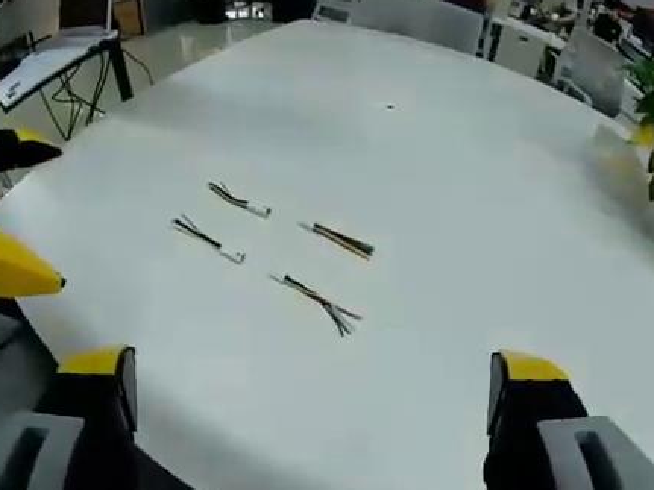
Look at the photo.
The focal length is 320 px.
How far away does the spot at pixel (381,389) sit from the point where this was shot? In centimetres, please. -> 24.0
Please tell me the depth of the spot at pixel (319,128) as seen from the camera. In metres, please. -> 0.470
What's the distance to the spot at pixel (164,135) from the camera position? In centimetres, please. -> 44.3
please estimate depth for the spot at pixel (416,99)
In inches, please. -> 22.3
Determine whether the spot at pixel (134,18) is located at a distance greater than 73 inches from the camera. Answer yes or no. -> Yes.
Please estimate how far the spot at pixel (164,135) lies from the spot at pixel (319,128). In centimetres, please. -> 25.0
